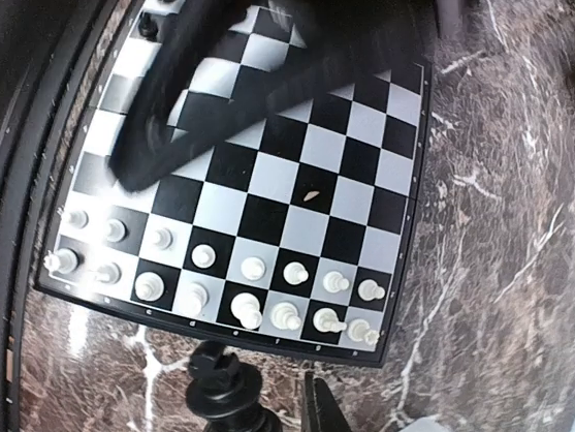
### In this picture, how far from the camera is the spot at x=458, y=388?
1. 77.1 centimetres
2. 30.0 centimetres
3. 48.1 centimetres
2. 30.0 centimetres

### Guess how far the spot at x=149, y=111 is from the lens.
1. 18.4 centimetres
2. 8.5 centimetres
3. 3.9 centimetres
2. 8.5 centimetres

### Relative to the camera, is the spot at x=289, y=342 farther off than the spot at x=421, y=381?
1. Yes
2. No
2. No

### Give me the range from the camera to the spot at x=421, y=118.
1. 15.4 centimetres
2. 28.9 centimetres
2. 28.9 centimetres

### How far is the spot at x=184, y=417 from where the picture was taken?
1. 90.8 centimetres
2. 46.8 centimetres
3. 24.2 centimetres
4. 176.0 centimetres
3. 24.2 centimetres

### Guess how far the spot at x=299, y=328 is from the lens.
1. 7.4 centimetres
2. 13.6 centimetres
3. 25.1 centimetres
3. 25.1 centimetres

